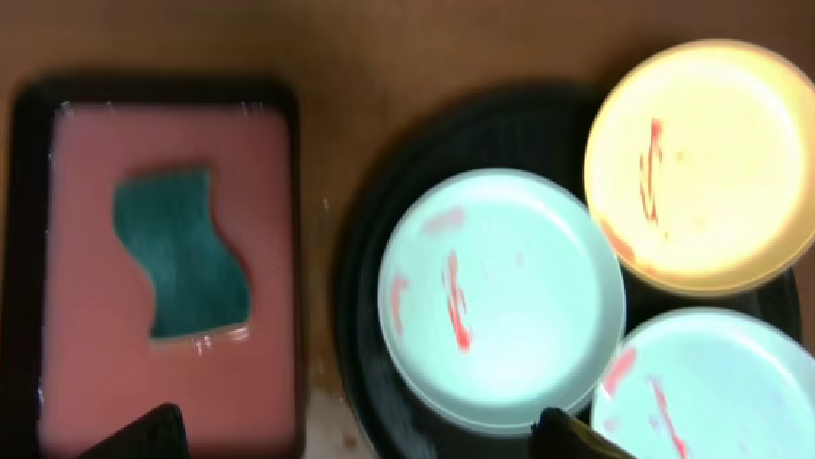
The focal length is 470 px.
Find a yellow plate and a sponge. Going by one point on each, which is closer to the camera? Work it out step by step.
Yellow plate: at (703, 166), depth ≈ 36.6 cm
Sponge: at (163, 226), depth ≈ 31.2 cm
Depths: 31.2 < 36.6
Closer: sponge
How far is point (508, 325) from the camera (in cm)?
35.6
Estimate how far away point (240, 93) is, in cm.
35.7
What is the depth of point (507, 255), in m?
0.36
